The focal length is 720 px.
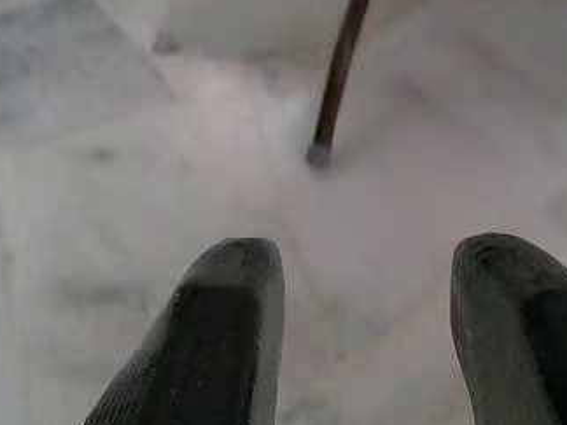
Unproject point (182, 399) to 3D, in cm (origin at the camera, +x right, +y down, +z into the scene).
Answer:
(-0.8, 1.6, 6.1)

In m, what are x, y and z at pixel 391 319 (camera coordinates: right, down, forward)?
(0.112, 0.111, 0.733)

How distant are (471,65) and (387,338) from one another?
1.130 ft

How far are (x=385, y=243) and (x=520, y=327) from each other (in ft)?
2.324

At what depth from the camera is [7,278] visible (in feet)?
2.679

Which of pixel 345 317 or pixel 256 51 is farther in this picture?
pixel 256 51

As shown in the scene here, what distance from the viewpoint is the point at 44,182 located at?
33.48 inches

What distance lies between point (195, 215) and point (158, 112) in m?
0.142

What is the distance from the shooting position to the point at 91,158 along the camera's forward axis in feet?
2.797

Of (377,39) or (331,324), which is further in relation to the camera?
(377,39)

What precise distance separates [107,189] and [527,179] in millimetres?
478

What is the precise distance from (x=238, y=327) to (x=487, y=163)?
771mm

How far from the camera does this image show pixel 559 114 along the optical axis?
80.9 centimetres

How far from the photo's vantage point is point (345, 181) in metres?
0.804

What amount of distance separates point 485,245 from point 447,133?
74.6 cm

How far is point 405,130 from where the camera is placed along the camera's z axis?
32.29 inches

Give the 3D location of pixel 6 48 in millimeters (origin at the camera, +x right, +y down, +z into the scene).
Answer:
(-349, -207, 917)

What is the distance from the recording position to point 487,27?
851 mm

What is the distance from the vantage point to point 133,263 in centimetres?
80.0

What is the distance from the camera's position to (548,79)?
824mm
